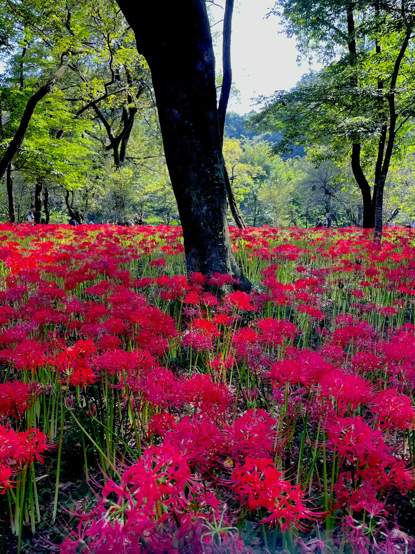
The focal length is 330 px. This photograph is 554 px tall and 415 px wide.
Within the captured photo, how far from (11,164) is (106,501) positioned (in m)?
19.7

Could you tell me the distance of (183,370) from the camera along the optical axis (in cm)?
286

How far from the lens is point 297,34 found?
12659mm

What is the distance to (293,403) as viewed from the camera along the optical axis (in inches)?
62.4

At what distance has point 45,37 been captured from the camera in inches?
465

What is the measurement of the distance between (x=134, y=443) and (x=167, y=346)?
668mm

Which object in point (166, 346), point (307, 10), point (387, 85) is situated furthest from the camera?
point (387, 85)

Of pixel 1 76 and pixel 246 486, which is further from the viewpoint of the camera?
pixel 1 76

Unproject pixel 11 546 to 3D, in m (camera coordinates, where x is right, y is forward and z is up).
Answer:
(-0.85, 1.34, -1.16)

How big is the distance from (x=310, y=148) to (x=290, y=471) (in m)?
17.6

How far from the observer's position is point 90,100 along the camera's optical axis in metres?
18.8

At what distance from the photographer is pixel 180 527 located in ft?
3.11

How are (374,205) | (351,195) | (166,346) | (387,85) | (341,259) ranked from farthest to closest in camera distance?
(351,195)
(374,205)
(387,85)
(341,259)
(166,346)

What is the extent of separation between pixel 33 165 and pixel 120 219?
640 cm

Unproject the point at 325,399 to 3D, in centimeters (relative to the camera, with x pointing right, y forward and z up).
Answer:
(46, 126, -48)

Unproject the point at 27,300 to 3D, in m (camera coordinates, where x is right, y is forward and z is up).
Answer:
(-1.77, 3.19, -0.23)

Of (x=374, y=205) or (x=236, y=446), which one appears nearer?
(x=236, y=446)

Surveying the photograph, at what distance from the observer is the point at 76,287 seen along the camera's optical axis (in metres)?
4.34

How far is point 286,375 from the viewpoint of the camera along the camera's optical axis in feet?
4.39

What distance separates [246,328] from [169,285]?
109 cm

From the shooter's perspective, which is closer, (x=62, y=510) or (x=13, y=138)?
(x=62, y=510)

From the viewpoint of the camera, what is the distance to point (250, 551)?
1038 millimetres

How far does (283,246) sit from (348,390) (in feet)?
15.4
